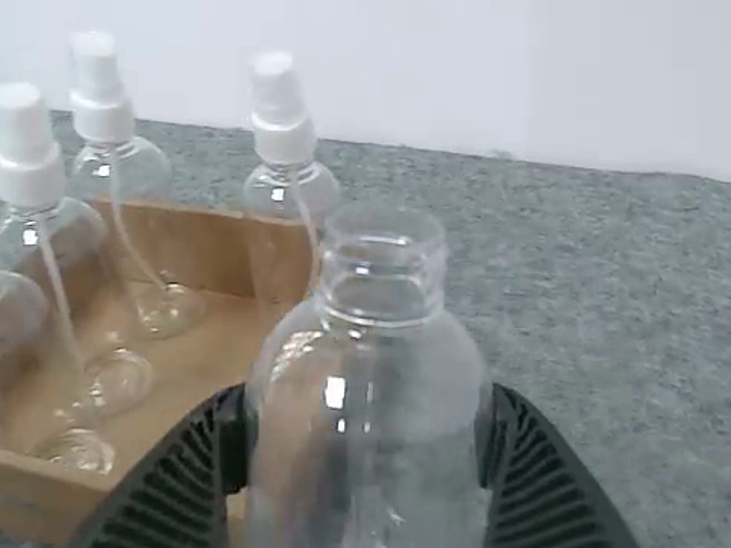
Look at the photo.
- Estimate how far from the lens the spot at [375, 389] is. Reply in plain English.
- 11.4 centimetres from the camera.
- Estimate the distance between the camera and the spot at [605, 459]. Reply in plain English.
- Somewhere near 27.8 centimetres.
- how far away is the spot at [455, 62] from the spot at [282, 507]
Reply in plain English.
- It comes to 37.6 centimetres.
